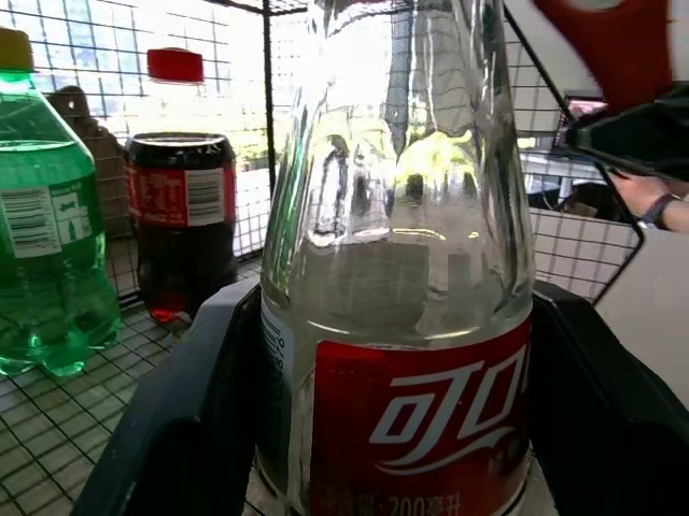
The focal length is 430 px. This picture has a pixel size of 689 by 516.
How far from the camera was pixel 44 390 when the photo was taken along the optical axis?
0.690ft

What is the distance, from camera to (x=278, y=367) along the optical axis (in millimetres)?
69

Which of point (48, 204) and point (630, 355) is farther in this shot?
point (48, 204)

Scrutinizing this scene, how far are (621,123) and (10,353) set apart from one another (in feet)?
0.89

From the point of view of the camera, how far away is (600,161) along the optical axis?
0.12m

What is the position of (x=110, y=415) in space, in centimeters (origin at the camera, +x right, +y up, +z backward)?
(-11.1, -7.4, -19.8)

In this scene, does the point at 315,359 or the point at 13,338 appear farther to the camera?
the point at 13,338

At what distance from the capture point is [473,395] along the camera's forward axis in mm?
64

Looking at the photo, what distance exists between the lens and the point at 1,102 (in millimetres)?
179

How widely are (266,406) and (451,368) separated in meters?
0.03

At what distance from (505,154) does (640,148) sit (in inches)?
2.84

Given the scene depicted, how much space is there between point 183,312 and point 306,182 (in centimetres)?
22.0

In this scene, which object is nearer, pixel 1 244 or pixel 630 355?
pixel 630 355

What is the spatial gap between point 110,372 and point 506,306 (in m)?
0.23

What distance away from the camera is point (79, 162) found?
200mm

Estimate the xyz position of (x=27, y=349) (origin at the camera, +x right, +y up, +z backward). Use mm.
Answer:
(-158, -46, -209)

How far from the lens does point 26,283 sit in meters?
0.19

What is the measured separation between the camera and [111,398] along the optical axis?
0.21 metres

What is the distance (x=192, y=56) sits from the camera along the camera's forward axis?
228 millimetres

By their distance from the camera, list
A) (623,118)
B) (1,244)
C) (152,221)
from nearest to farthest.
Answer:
(623,118) → (1,244) → (152,221)

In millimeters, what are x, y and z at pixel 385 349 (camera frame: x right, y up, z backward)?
(6, -13, -62)

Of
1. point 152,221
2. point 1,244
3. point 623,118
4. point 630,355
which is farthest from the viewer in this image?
point 152,221

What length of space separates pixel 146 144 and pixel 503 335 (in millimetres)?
217
